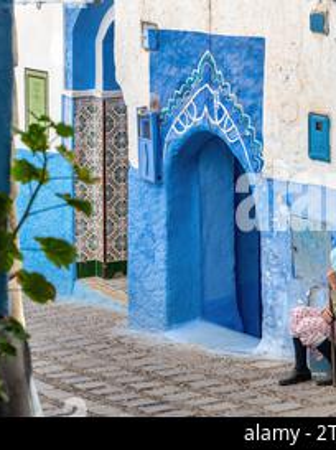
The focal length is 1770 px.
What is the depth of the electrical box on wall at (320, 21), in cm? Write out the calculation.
Endpoints: (318, 11), (319, 33)
Physical size ≈ 17.3 cm
Size in the image = sqrt((319 - 318)^2 + (33 - 11)^2) = 22 px
Distance from the camera = focal length * physical size / size in the image = 1770 * 17.3 / 22 = 1391.9 cm
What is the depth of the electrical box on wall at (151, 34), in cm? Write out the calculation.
Endpoints: (150, 22), (149, 50)
Physical size ≈ 25.9 cm
Size in the image = sqrt((150 - 149)^2 + (50 - 22)^2) = 28 px
Distance from the camera = focal length * physical size / size in the image = 1770 * 25.9 / 28 = 1637.2 cm
